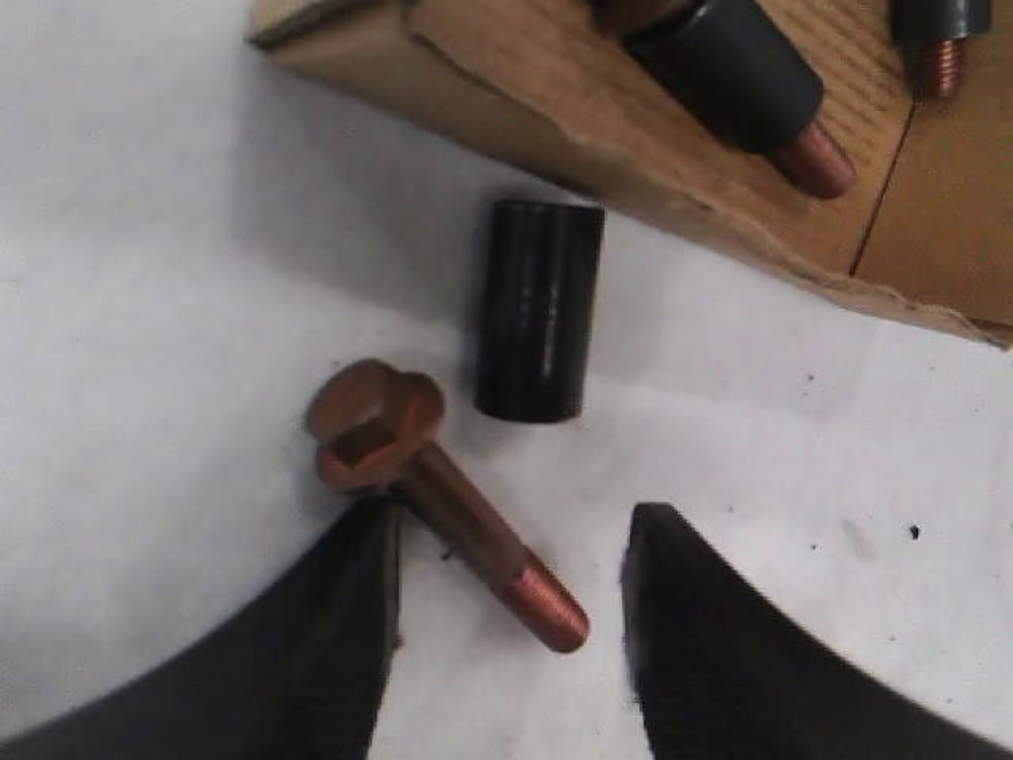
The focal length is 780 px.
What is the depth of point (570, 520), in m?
0.148
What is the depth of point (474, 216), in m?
0.122
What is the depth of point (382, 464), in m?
0.104
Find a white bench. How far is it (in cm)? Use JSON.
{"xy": [192, 317], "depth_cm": 10.2}
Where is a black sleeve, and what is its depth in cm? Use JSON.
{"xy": [538, 309], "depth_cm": 11.6}
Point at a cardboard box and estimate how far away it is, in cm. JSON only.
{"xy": [523, 111], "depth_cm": 8.3}
